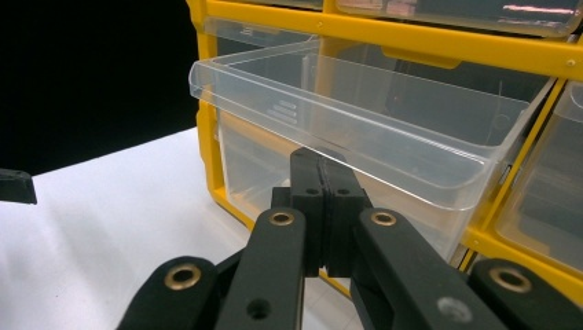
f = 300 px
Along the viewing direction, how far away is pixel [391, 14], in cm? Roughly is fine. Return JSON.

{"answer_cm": 16}

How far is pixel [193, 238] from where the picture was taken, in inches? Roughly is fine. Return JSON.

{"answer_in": 12}

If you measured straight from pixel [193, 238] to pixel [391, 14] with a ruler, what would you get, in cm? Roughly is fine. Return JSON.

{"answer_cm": 26}

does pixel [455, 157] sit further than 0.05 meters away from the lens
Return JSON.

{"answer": true}

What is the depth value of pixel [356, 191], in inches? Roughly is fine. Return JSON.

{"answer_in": 3}

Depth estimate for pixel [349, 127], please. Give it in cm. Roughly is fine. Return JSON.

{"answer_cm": 10}

